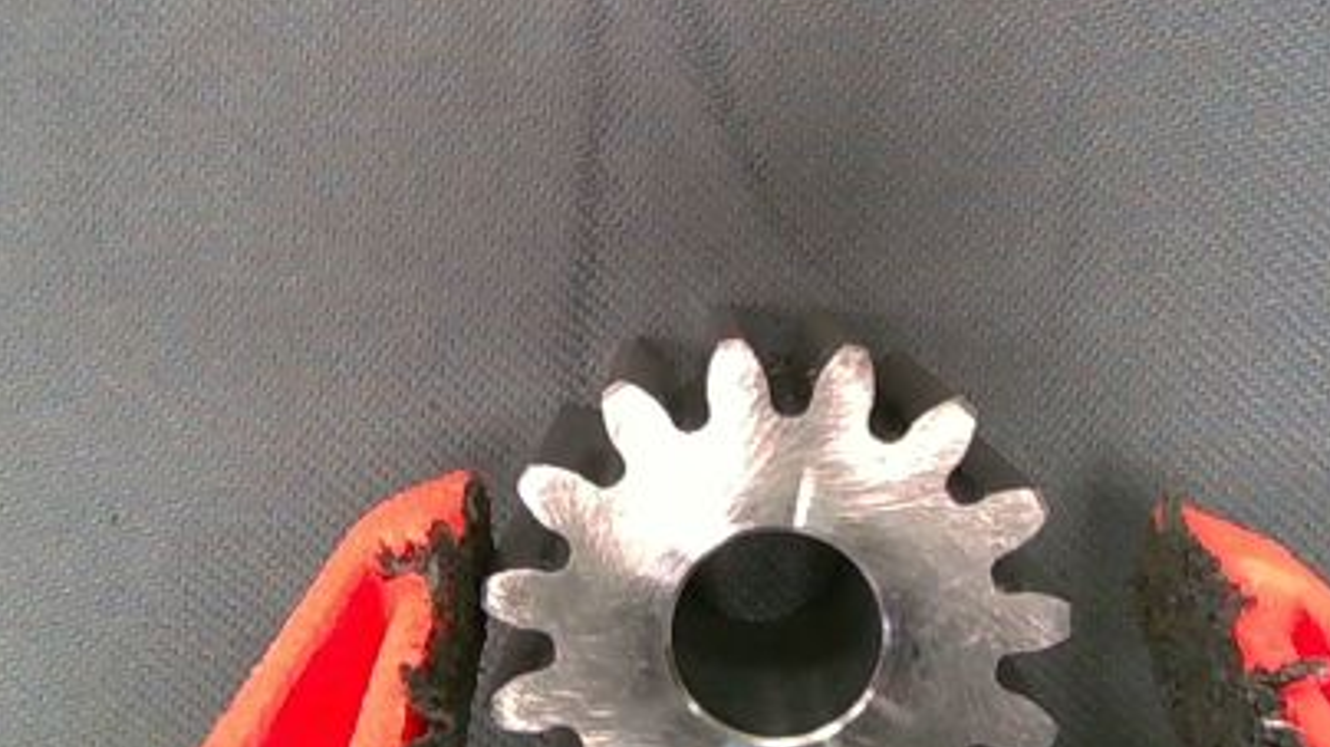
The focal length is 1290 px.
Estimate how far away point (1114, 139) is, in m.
0.12
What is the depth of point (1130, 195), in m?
0.12
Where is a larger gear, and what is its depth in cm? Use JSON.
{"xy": [765, 735], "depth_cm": 9.1}
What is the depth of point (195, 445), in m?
0.12
